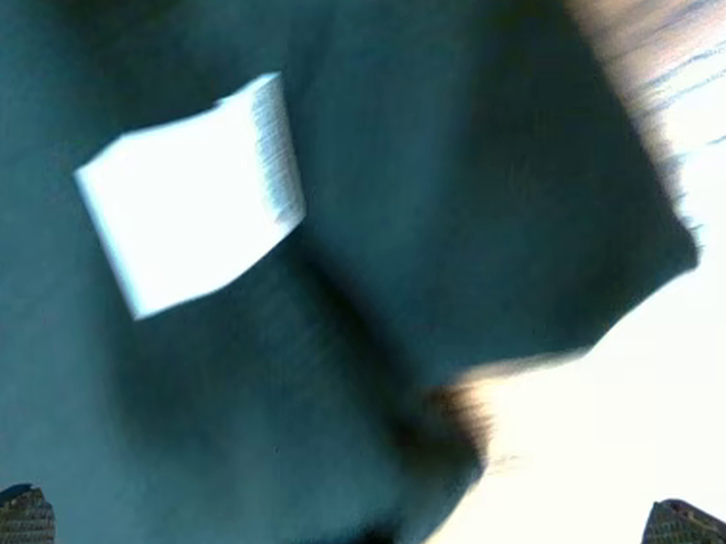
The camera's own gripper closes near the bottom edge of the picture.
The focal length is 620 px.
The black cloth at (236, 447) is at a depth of 16.3 centimeters.
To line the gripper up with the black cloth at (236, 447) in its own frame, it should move 2.9 centimeters to the left and 3.4 centimeters down.
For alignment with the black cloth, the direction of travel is left.
